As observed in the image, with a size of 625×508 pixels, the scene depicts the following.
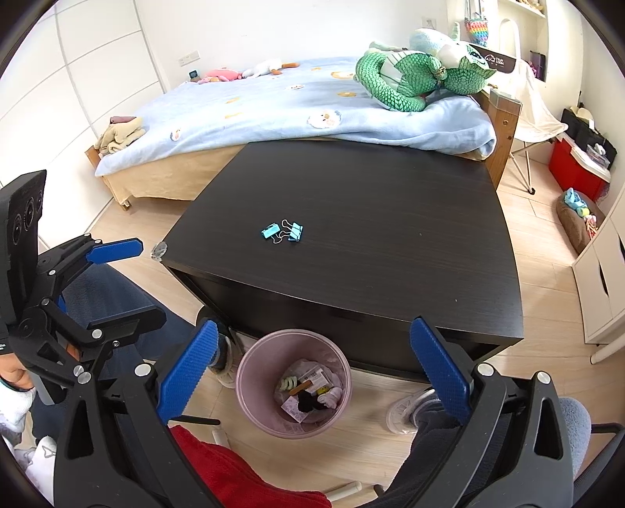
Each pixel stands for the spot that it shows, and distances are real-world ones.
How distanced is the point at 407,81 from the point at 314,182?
381 mm

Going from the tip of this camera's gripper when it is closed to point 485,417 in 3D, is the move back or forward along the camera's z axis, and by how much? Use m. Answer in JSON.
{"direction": "back", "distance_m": 0.086}

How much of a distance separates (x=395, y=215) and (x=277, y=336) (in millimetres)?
302

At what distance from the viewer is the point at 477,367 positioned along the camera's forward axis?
0.07 meters

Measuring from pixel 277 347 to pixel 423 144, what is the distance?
1.744 feet

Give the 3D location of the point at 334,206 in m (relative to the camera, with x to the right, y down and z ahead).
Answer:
(0.035, -0.074, 0.373)

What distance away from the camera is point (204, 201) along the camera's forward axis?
446mm

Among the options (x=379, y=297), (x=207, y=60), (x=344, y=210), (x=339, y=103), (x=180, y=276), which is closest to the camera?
(x=379, y=297)

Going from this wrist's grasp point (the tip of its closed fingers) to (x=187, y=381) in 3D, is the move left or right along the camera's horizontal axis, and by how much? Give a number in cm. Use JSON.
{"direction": "left", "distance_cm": 4.7}

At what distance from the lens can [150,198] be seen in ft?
4.19

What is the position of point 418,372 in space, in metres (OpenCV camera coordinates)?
(0.250, 0.282, 0.477)

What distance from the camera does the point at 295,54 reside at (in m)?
1.23

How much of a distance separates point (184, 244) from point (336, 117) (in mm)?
436

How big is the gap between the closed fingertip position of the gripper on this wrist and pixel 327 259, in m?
0.18

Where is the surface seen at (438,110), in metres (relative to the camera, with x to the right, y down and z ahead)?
(0.301, -0.341, 0.441)

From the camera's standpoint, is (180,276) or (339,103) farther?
(339,103)

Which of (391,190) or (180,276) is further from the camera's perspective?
(180,276)

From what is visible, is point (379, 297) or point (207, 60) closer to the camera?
point (379, 297)

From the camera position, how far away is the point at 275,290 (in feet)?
0.96

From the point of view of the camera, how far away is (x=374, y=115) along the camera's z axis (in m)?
0.47

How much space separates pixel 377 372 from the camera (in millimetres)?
519

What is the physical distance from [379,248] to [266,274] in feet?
0.50

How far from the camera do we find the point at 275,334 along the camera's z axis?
43.4cm

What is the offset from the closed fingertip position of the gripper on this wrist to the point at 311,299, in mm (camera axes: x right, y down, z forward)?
(-1, 17, 150)

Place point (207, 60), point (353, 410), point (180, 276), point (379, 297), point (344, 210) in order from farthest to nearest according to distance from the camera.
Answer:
point (207, 60)
point (353, 410)
point (180, 276)
point (344, 210)
point (379, 297)

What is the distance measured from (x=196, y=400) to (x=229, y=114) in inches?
34.73

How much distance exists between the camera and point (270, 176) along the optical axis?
0.46 m
